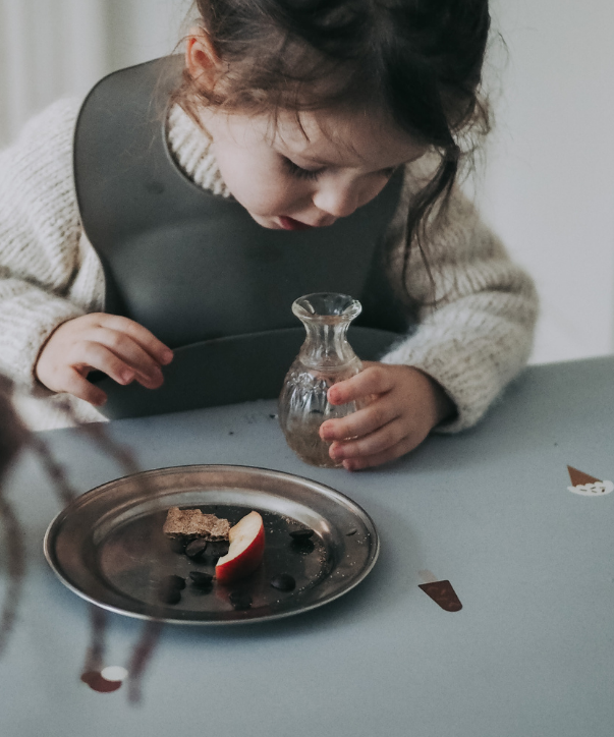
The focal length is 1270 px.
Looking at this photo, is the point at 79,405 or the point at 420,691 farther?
the point at 79,405

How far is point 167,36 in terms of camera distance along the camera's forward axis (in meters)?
2.31

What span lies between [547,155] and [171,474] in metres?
1.62

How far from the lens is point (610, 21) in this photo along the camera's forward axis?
2.06m

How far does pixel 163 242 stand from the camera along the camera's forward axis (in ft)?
3.53

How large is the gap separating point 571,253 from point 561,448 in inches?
55.3

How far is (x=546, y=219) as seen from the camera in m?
2.34

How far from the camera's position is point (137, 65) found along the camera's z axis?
3.49 feet

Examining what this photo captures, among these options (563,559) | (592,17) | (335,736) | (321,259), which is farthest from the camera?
(592,17)

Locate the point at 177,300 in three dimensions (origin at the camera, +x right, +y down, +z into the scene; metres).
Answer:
(-0.11, -0.06, 1.09)

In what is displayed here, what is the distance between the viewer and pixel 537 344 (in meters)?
2.47

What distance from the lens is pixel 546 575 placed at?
76cm

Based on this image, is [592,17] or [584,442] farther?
[592,17]

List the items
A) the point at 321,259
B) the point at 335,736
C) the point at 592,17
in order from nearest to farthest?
the point at 335,736 → the point at 321,259 → the point at 592,17

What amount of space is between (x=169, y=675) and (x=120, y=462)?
0.24 metres

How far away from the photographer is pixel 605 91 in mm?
2097

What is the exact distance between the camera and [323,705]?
2.09ft

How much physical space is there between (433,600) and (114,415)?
377mm

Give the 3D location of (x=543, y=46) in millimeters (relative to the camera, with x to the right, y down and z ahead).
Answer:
(415, -565, 2259)

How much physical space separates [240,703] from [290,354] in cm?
46

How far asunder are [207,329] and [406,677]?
1.67 ft

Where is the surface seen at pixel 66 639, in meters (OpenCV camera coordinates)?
(-0.13, 0.15, 0.68)
